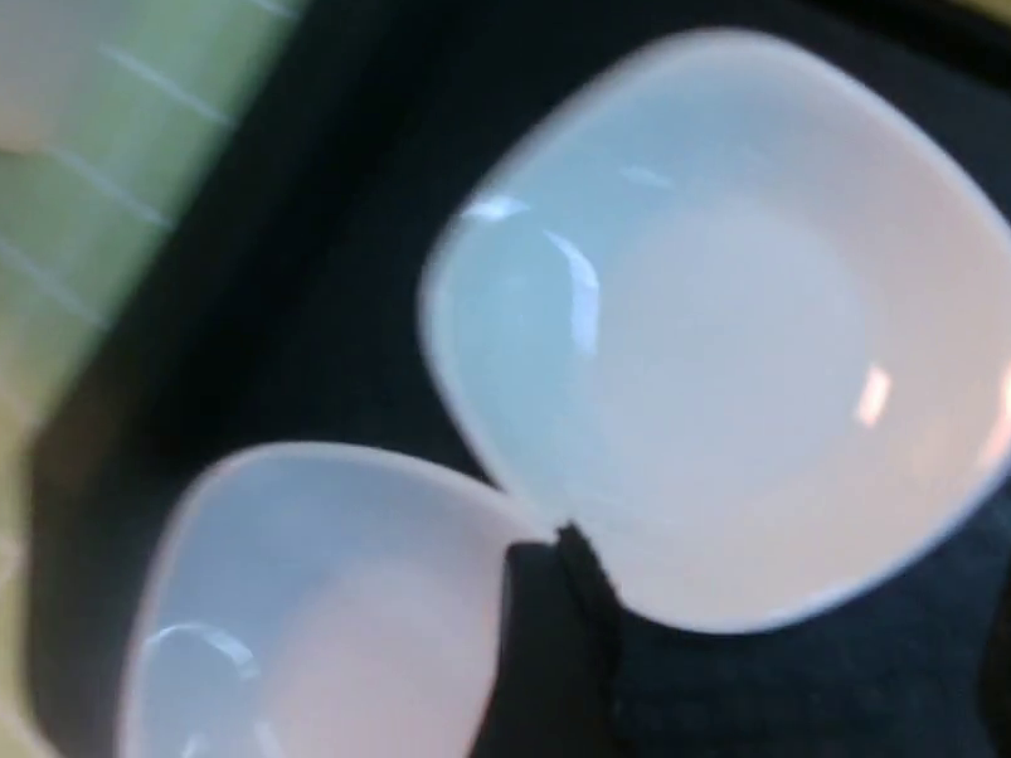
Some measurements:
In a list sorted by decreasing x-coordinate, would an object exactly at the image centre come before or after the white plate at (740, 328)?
After
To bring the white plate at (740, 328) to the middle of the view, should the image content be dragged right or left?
Left
